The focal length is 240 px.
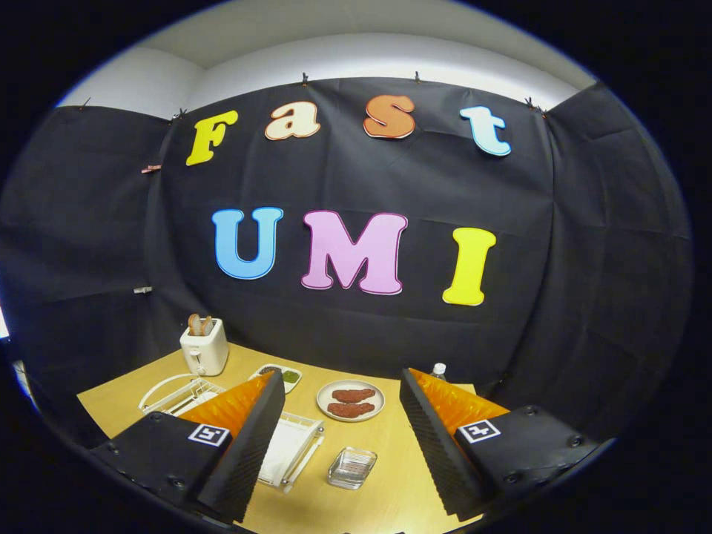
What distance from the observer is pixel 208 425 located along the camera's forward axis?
0.060m

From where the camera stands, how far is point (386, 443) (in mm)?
420

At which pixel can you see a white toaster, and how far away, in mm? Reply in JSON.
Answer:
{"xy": [203, 346], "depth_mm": 585}

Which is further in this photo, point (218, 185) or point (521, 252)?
point (218, 185)

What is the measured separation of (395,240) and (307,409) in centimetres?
63.2

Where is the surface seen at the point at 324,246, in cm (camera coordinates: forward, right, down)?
(79.5, -10.3, -7.8)

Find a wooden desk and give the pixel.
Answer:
(398,489)

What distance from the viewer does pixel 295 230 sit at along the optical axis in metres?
0.805

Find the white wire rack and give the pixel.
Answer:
(179,393)

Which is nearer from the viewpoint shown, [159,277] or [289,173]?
[289,173]

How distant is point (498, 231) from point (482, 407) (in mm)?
792

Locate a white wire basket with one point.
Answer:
(291, 450)

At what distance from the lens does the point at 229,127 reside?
2.667 ft

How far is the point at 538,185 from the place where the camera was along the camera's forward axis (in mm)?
673

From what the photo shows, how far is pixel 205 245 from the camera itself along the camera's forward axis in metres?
0.869

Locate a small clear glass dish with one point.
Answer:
(351, 468)

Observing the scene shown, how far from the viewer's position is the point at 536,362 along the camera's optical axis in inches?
25.03

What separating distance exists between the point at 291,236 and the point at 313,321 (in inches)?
13.80

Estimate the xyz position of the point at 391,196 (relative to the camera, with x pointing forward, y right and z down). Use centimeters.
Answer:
(75.3, 11.5, -26.4)

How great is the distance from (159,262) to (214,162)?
1.992 feet

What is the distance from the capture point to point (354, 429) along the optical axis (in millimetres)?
471

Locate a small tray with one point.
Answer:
[287, 375]

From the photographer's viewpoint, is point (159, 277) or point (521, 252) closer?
point (521, 252)
